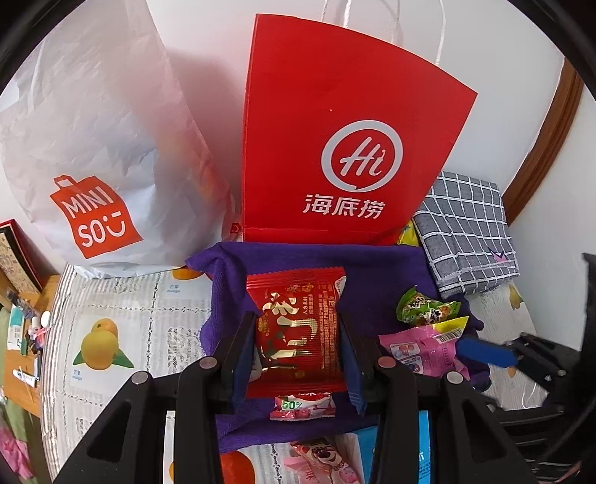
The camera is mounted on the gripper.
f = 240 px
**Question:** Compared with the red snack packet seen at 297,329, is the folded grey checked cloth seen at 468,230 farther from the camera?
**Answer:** Yes

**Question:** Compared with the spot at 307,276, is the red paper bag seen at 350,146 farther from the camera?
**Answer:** Yes

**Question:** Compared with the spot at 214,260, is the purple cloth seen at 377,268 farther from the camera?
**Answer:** Yes

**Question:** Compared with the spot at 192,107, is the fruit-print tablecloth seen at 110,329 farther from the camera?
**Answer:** No

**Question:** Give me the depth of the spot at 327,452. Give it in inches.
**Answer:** From where the picture was taken, the spot at 327,452 is about 5.4 inches away.

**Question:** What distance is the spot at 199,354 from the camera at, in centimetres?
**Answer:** Seen from the camera, the spot at 199,354 lies at a depth of 20.7 centimetres.

